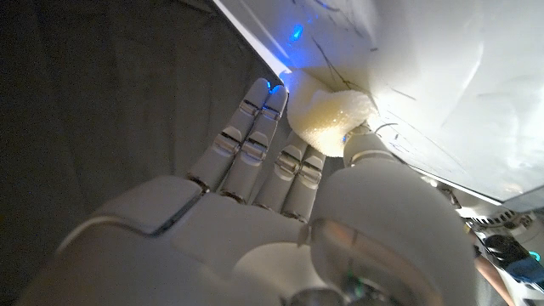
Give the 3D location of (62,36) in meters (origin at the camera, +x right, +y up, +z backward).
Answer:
(-0.371, 0.199, -0.330)

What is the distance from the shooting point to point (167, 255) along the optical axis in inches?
2.08

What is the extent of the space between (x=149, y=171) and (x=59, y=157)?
6.51 inches

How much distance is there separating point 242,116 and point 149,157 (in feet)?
1.627

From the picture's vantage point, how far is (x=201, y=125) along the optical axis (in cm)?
53.3

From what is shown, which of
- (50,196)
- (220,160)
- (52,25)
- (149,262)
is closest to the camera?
(149,262)

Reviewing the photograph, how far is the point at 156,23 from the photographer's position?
38.5 centimetres

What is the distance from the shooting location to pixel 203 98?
50.2cm

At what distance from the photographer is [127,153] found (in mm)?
469

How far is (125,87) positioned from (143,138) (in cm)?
11.5

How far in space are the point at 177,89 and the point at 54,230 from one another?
1.450 feet

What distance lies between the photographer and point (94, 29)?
1.134 feet

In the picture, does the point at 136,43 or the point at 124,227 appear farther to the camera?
the point at 136,43

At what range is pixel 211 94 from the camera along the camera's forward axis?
0.509 metres

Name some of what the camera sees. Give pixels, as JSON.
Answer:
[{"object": "whiteboard", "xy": [442, 76]}, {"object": "cloth", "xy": [327, 119]}]

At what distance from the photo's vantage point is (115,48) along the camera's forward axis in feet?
1.215

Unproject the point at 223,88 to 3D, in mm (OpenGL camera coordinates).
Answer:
(-143, 180, -518)

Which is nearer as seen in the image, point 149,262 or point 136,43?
point 149,262
